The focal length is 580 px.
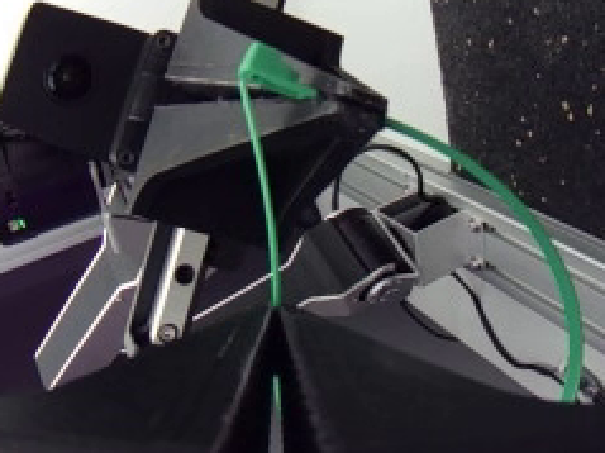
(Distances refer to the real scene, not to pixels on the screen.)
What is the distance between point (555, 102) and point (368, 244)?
0.188 m

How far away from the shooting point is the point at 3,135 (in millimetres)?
216

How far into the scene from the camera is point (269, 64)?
9.9 cm

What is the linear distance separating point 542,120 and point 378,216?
0.572 feet

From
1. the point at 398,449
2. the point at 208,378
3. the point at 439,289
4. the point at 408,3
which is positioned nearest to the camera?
the point at 398,449

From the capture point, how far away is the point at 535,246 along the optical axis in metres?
0.432

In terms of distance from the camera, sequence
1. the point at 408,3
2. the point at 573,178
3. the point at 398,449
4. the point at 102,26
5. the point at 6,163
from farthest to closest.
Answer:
the point at 408,3 > the point at 573,178 > the point at 6,163 > the point at 102,26 > the point at 398,449

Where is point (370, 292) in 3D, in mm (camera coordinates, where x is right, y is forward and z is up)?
(55, 458, -53)

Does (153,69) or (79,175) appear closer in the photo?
(153,69)

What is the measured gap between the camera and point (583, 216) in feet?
1.303

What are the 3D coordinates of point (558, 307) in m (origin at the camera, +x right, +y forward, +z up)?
(0.204, 0.427, -0.068)

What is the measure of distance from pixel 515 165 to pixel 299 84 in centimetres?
39.0

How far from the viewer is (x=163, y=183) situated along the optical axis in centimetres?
14.9

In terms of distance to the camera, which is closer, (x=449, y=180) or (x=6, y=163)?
(x=6, y=163)

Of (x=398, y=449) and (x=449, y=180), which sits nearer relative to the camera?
(x=398, y=449)

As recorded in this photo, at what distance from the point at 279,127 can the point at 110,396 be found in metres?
0.066

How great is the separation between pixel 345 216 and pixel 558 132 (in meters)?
0.190

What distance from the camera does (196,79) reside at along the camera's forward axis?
140mm

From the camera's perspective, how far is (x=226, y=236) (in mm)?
167

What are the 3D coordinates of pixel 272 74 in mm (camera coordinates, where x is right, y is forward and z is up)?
(-5, 99, 27)

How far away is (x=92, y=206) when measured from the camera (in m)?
0.244

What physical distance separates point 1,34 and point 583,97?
677 mm

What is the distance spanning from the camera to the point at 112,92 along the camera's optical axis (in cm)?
18.3
